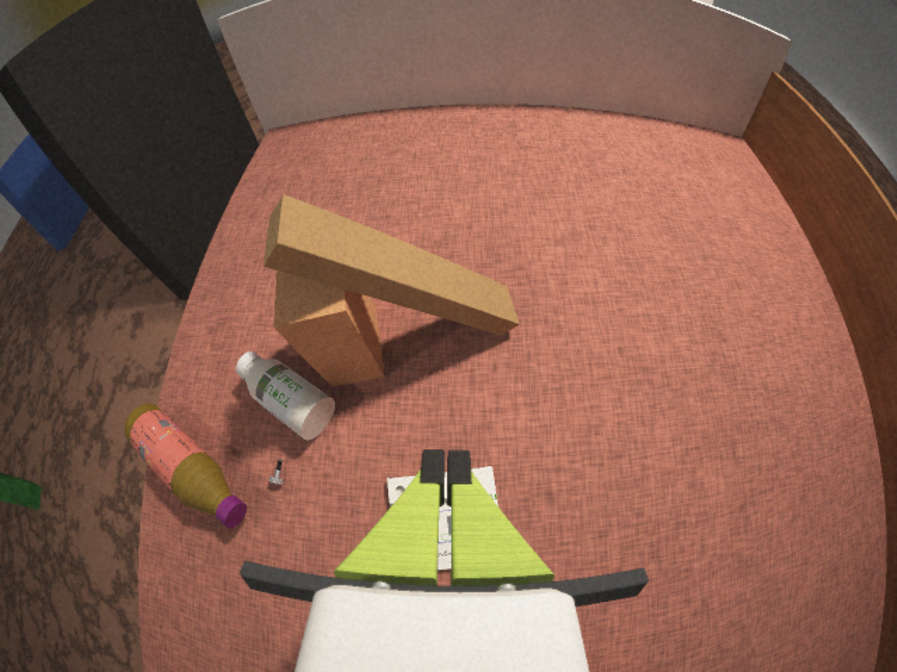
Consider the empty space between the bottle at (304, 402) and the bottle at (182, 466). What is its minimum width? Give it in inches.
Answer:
3.0
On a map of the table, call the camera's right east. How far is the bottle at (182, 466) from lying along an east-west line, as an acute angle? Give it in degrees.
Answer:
27
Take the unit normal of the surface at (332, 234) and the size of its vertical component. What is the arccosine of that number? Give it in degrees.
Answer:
47
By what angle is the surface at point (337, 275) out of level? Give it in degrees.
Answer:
90
